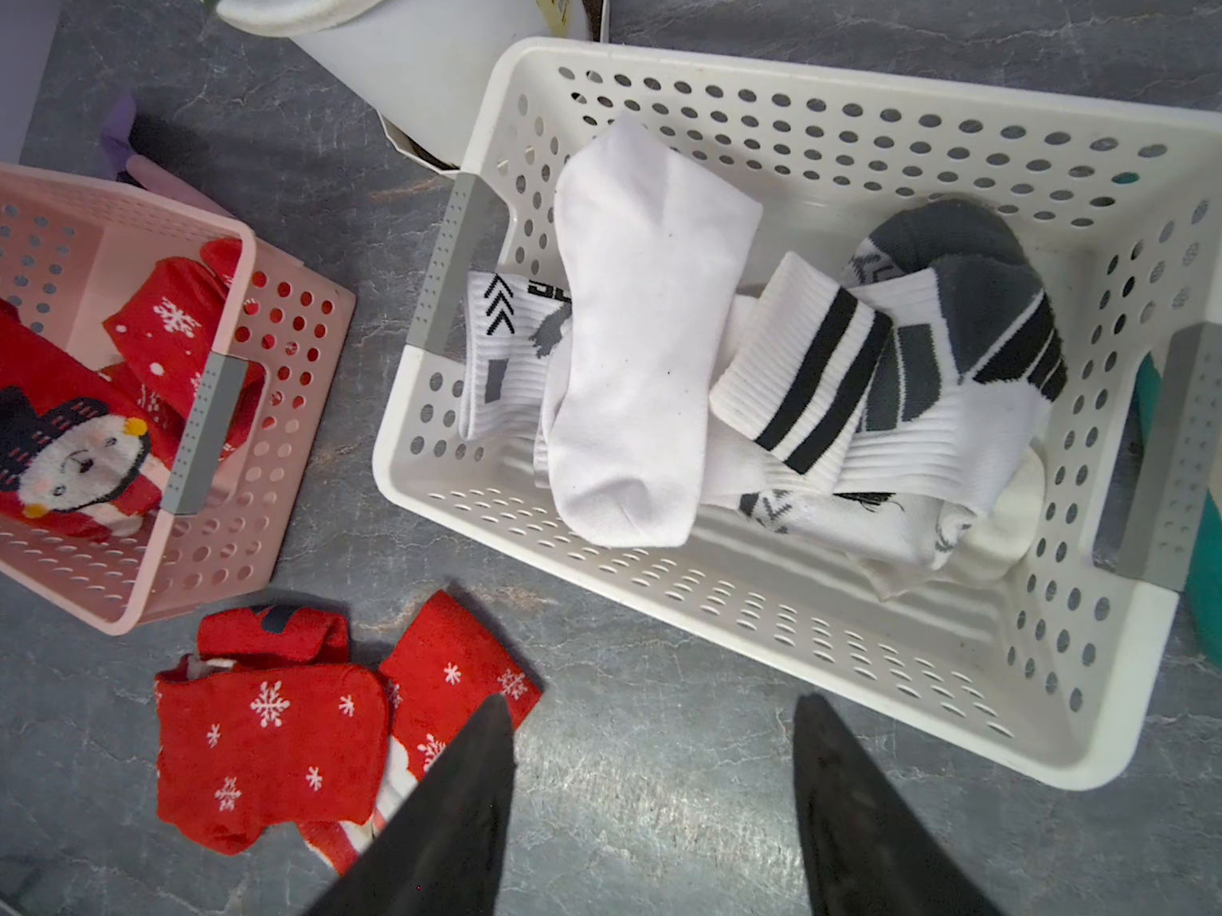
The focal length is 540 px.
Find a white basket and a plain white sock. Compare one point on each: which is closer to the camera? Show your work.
White basket: pixel (1130, 193), depth ≈ 20.6 cm
Plain white sock: pixel (652, 224), depth ≈ 23.3 cm
Comparison: 20.6 < 23.3
Closer: white basket
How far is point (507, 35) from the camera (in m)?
0.254
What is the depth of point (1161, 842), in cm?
22.0
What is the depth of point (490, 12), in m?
0.239
